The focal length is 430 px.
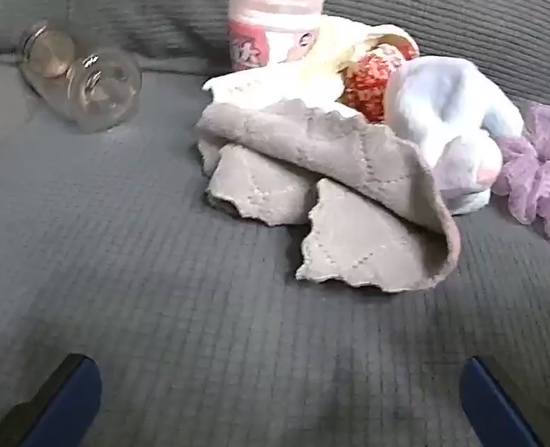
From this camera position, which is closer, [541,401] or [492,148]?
[541,401]

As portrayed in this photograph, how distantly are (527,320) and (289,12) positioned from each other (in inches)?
9.11

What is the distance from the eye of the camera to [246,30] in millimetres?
260

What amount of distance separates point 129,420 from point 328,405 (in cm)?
7.6

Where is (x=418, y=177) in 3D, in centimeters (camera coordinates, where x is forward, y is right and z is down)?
(18.0, 6.2, -2.0)

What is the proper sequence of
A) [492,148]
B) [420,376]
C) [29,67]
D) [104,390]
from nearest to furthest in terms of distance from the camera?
[104,390], [420,376], [492,148], [29,67]

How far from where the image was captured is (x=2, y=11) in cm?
30.9

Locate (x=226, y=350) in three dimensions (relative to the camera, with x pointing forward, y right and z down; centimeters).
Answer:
(16.8, -2.0, 5.1)

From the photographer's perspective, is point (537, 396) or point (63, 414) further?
point (537, 396)

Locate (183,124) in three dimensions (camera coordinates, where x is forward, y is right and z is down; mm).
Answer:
(306, -67, -73)

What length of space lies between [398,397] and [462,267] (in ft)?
0.317

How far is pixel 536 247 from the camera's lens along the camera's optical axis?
248mm

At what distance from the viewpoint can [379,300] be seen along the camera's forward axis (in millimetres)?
199

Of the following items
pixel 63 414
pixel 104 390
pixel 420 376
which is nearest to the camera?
pixel 63 414

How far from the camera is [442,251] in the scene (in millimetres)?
182

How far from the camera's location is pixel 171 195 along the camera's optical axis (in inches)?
9.44

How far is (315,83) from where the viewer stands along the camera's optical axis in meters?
0.269

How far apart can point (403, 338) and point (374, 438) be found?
0.173ft

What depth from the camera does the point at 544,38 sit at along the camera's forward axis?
333mm

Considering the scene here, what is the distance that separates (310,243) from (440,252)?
0.192 feet

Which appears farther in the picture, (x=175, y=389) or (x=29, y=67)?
(x=29, y=67)

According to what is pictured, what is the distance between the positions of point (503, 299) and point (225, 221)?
15.8 cm

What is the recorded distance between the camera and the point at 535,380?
6.68 inches
